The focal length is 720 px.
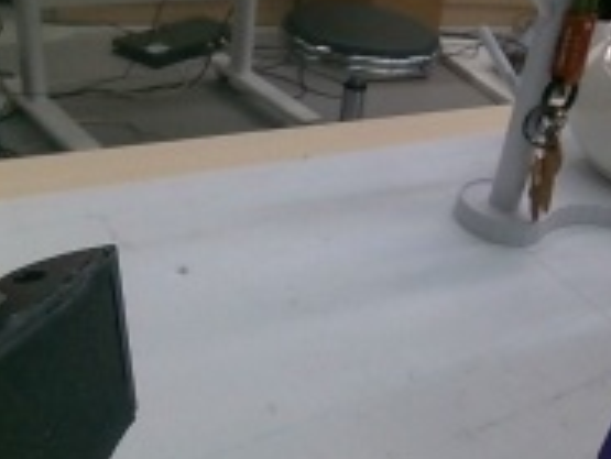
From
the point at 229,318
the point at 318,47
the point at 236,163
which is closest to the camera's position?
the point at 229,318

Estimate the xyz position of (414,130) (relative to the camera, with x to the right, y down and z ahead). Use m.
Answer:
(0.092, -0.083, 0.595)

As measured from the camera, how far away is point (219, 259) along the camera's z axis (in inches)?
15.15

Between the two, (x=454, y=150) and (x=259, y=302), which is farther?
(x=454, y=150)

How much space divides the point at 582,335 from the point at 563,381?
0.139 feet

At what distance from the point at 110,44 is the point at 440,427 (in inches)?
91.43

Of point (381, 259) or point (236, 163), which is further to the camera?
point (236, 163)

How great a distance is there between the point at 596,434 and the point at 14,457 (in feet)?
0.935

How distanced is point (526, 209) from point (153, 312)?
233 mm

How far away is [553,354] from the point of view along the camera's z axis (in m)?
0.342

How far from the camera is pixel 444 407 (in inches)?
12.09

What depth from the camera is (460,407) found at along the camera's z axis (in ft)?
1.009

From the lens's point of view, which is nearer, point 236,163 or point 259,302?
point 259,302

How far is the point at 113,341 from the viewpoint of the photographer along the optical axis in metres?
0.088

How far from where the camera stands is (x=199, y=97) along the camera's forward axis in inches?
84.17

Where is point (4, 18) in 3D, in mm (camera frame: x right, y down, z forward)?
(-917, -653, 2357)

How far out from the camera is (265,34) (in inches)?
105.11

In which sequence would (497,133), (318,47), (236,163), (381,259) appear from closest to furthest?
1. (381,259)
2. (236,163)
3. (497,133)
4. (318,47)

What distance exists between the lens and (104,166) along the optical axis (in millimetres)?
486

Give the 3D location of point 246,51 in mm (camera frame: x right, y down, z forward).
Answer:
(-167, -526, 2163)

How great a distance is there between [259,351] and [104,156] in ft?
0.761

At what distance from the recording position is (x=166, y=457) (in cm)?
27.6

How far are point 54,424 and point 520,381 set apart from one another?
282mm
